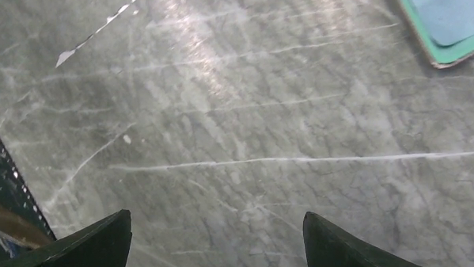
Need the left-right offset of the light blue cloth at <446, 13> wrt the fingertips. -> Right by 4.9 in.
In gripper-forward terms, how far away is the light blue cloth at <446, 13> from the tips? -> Approximately 3.9 in.
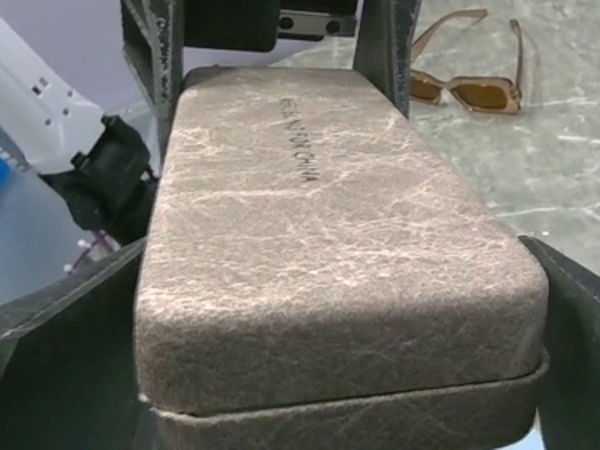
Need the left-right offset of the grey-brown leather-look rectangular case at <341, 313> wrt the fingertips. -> Right by 0.1 in.
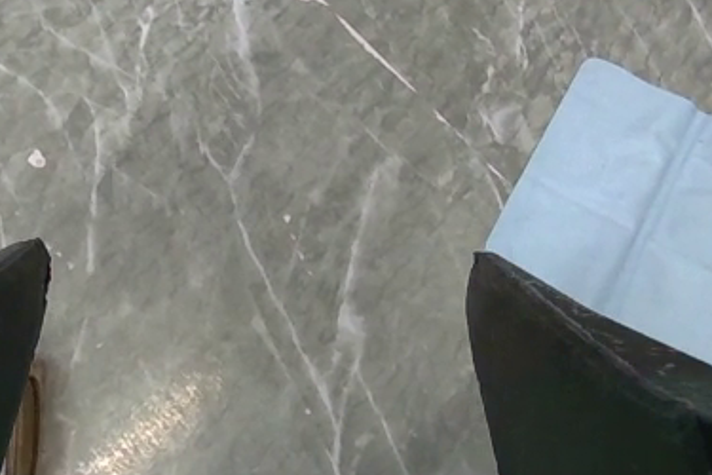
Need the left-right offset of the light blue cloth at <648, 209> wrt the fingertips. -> Right by 7.7 in.
